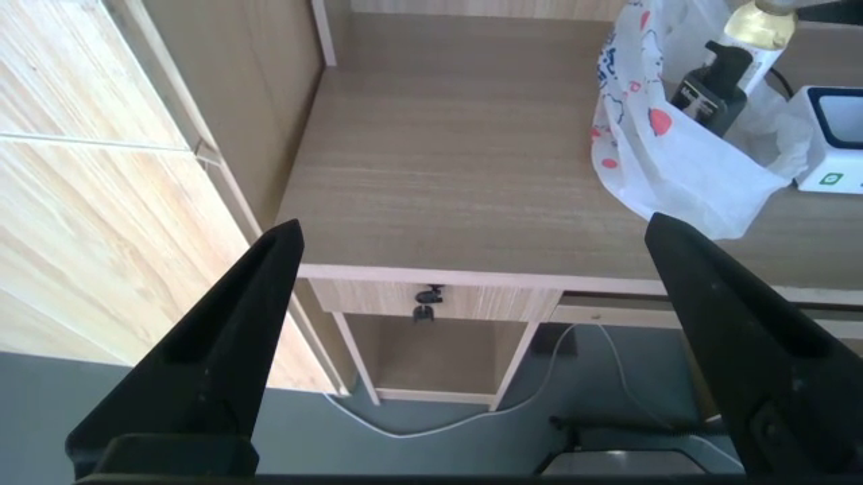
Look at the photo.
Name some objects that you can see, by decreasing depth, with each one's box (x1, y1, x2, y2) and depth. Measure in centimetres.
- white electronic device: [789, 86, 863, 194], 46.7 cm
- white plastic bag: [592, 0, 812, 240], 45.0 cm
- black pump bottle: [672, 40, 752, 137], 44.8 cm
- clear bottle: [717, 0, 797, 96], 44.3 cm
- wooden cabinet: [0, 0, 356, 395], 37.3 cm

